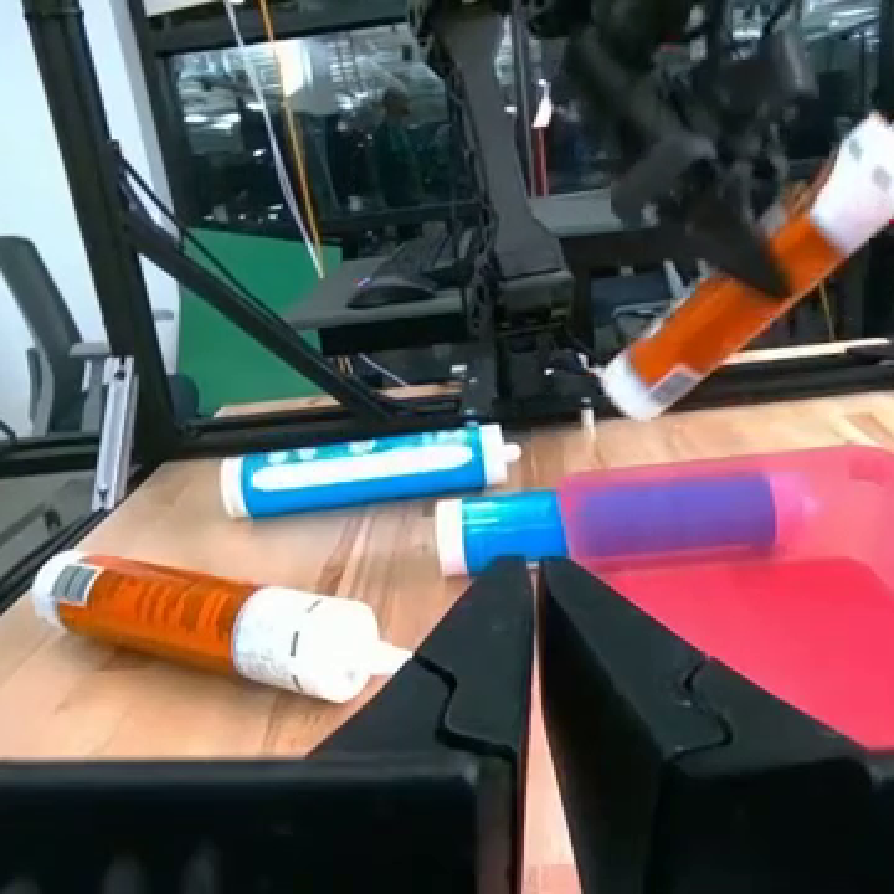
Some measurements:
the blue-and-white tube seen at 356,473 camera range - 0.604 m
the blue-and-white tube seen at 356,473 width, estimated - 0.047 m
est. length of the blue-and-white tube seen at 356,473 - 0.232 m
